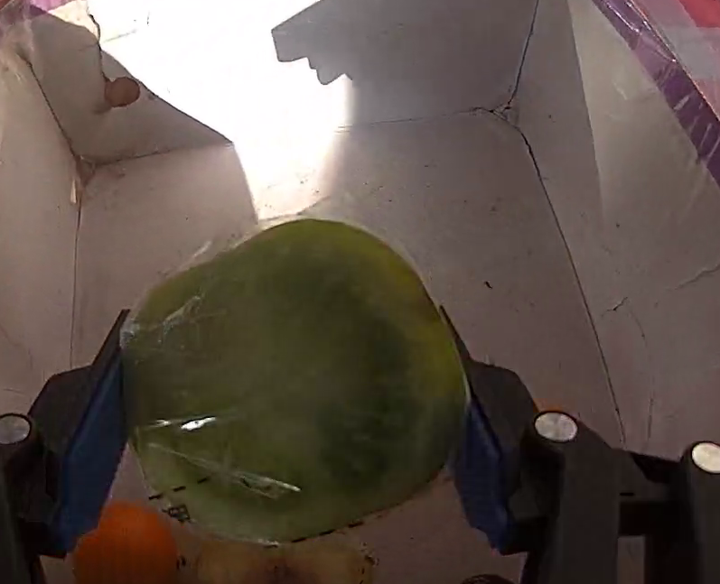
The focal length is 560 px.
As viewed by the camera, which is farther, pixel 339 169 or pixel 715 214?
pixel 339 169

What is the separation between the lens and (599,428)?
22.7 cm

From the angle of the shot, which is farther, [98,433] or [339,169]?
[339,169]

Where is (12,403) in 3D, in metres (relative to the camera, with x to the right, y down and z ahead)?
(-0.127, 0.048, 0.177)

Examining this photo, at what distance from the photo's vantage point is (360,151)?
280 mm

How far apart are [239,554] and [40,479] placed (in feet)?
0.41

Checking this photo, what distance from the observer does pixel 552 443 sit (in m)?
0.08

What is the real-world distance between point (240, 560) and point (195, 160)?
0.20m

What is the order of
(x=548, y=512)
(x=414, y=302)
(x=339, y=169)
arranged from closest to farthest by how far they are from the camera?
(x=548, y=512)
(x=414, y=302)
(x=339, y=169)

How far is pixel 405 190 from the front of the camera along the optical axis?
0.890 ft

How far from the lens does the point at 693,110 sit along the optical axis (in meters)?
0.16

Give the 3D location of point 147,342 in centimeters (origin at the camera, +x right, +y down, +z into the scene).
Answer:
(-3.8, 1.0, 9.7)

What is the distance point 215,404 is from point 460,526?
15.6 centimetres

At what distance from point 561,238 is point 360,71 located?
0.422ft

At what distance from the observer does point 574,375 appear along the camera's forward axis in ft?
0.78

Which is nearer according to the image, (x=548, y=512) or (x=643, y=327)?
(x=548, y=512)

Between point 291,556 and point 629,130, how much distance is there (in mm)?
200

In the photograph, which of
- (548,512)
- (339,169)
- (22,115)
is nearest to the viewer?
(548,512)

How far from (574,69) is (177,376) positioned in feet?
0.69

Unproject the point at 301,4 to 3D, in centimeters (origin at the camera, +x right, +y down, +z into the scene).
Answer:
(-2.3, -12.3, 21.6)

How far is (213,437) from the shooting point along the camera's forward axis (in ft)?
0.30

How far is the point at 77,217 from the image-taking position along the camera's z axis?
253 millimetres

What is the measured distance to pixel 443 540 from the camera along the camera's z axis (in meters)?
0.21
